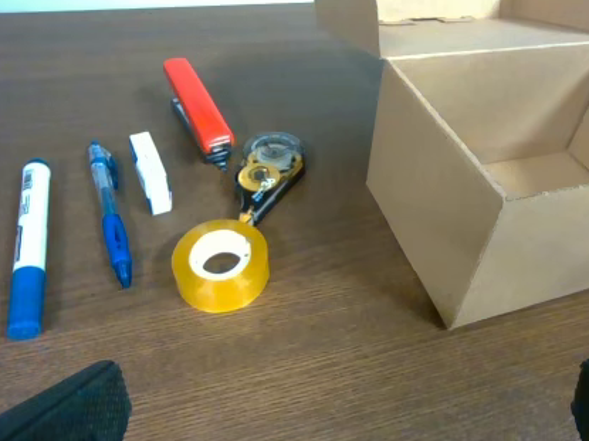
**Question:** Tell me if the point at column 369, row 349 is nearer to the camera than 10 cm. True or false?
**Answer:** false

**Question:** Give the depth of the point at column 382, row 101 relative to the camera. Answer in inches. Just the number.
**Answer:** 11.2

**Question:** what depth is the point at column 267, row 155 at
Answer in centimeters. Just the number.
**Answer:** 34.7

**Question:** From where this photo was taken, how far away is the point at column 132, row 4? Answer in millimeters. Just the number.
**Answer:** 555

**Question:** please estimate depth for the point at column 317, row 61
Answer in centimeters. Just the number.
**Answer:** 47.8

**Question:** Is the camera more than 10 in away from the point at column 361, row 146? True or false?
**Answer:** true

